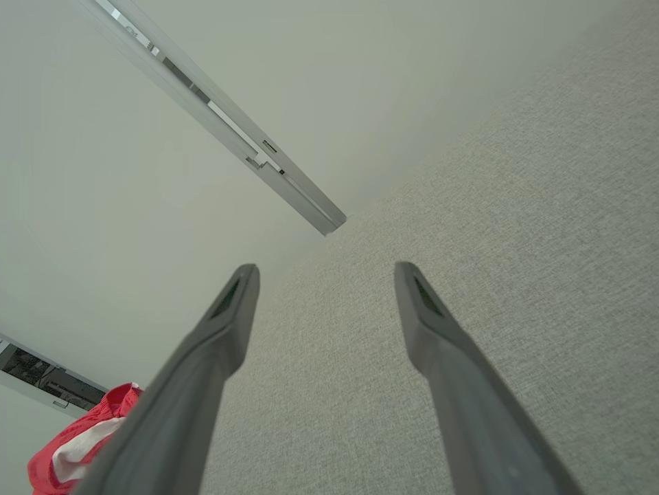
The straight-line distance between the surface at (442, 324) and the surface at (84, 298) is 1.111 metres.
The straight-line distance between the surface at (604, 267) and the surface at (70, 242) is 1.037 metres.
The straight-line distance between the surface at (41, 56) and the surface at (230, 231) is 0.510 metres.
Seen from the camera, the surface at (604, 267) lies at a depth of 0.193 metres.
